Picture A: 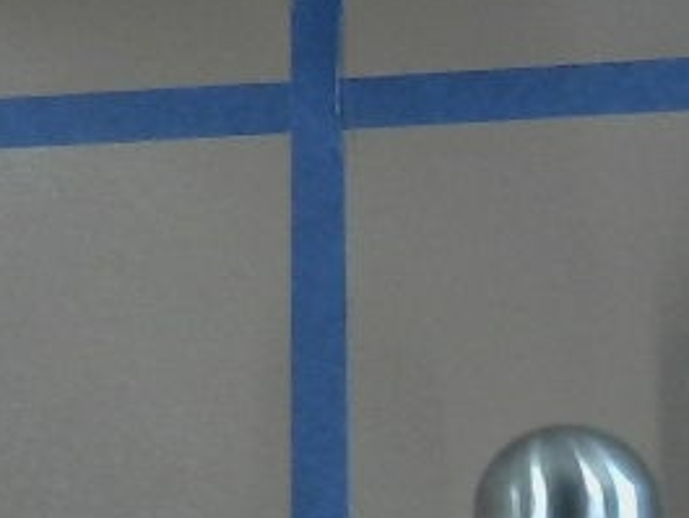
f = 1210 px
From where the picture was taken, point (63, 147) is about 229 millimeters away.
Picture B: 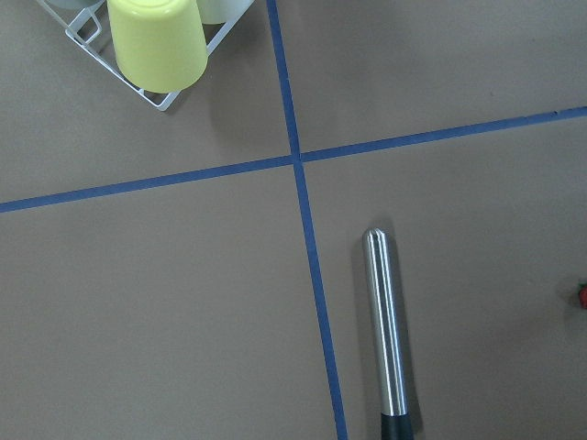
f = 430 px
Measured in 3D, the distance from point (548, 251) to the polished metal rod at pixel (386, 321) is 174 millimeters.
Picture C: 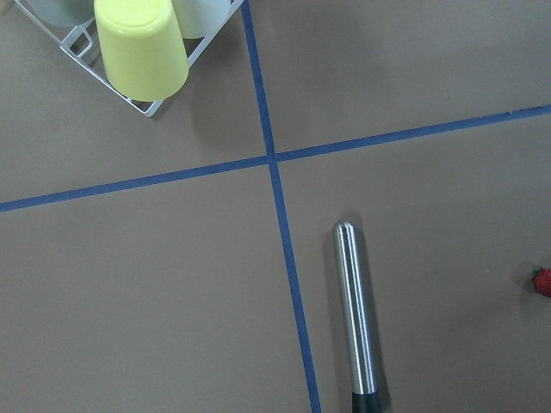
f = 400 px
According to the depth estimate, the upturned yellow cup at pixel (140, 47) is 309 millimeters from the camera.
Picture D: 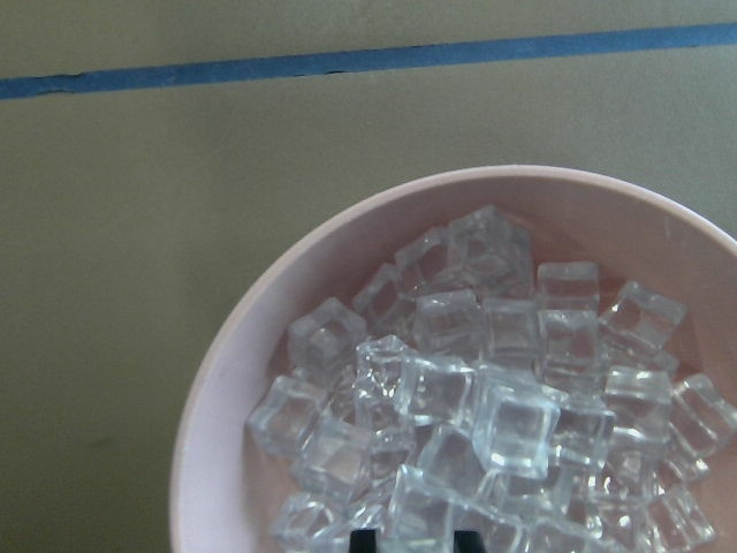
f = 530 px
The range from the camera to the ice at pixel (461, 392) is 191 millimeters.
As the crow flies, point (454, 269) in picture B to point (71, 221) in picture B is 387 millimeters.
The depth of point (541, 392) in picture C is 411 millimeters.
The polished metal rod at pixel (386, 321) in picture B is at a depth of 401 millimeters.
